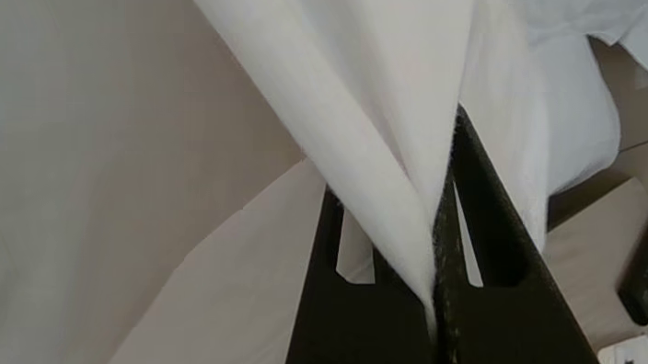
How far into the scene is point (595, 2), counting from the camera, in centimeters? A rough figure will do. Its depth is about 59 cm.
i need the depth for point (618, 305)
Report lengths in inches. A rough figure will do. Looks like 27 in.
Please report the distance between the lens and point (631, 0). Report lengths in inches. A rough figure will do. Approximately 26 in.
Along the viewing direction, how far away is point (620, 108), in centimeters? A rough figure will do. Roughly 84 cm.
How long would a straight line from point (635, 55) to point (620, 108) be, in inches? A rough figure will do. roughly 4 in
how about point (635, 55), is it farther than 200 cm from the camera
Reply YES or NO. NO
